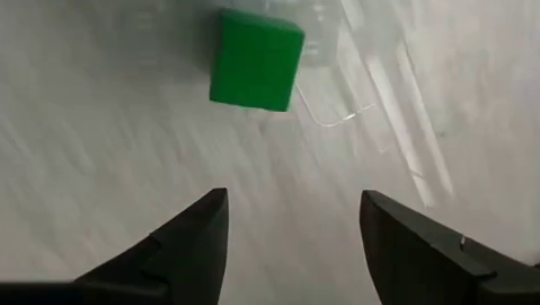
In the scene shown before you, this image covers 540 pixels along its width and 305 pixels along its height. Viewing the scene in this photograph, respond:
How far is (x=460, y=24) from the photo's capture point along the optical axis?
16.8 cm

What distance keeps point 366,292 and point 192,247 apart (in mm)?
209

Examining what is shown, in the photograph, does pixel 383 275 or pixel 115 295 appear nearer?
pixel 115 295

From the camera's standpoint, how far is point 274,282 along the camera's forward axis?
0.232 m

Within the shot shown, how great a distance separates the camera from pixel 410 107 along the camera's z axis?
184mm

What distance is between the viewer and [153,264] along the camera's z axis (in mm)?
62

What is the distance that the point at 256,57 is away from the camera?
13.3cm

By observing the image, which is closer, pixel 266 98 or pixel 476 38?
pixel 266 98

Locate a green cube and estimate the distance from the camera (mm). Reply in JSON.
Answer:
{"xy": [255, 59], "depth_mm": 134}

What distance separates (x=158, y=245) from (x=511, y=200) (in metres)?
0.228

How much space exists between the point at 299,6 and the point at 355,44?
31 mm

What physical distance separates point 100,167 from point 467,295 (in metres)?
0.166

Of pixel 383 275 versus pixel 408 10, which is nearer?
pixel 383 275

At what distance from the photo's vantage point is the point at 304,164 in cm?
19.3

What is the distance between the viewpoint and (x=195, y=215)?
0.084 m

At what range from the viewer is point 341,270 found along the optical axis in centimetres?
23.4

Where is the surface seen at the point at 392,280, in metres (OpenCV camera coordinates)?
(0.031, 0.032, 0.094)

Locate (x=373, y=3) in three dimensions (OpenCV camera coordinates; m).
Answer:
(0.045, -0.065, 0.159)
